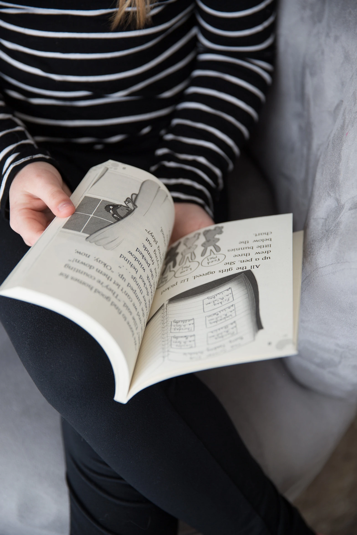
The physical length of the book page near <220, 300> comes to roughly 7.9 inches.
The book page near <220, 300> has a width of 5.1 inches.
